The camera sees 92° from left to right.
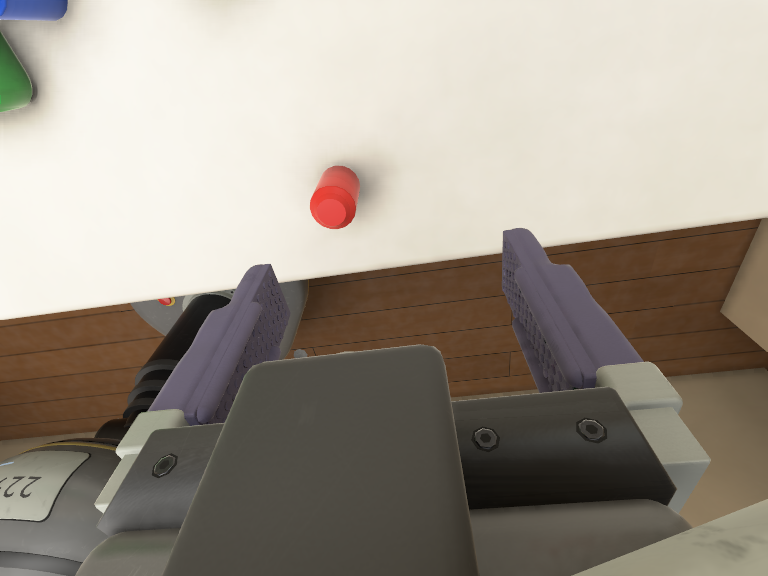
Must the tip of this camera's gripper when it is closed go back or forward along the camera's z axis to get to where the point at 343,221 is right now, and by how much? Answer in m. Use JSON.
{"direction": "forward", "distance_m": 0.125}

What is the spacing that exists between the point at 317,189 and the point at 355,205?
0.101 ft

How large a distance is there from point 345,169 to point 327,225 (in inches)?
2.28

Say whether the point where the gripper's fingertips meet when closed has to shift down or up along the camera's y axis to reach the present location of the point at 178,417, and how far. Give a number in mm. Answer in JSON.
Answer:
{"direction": "down", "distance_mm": 38}

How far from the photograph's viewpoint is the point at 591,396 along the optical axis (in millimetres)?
68

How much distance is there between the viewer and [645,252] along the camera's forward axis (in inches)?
46.36

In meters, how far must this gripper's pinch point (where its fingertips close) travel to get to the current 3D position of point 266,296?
0.051

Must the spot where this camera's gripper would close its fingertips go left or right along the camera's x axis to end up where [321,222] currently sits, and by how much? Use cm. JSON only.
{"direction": "left", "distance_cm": 5.0}

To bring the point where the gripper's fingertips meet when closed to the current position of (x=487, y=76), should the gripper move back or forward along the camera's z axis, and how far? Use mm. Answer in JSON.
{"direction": "forward", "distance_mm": 119}

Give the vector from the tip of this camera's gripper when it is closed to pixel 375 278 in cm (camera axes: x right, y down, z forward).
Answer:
(-3.1, -2.6, 108.9)

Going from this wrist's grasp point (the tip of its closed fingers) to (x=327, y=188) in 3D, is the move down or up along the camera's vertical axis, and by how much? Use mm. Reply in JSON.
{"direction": "up", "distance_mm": 68}

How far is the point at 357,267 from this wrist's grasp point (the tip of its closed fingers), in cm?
22.0

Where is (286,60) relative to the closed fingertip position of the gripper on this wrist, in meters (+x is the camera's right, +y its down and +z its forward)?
(-0.074, -0.162, 0.114)

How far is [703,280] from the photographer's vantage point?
4.055 ft

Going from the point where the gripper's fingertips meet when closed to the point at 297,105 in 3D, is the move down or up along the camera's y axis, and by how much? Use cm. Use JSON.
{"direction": "up", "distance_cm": 13.7}

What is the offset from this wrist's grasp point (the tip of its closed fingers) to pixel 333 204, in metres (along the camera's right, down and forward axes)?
(-0.039, -0.057, 0.117)

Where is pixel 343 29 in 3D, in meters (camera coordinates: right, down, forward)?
(-0.029, -0.183, 0.261)

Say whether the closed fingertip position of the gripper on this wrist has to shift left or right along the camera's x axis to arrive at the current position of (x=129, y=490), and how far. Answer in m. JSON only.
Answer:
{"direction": "left", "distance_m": 0.049}

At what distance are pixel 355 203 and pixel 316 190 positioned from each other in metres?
0.031

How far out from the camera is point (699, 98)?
0.930 feet
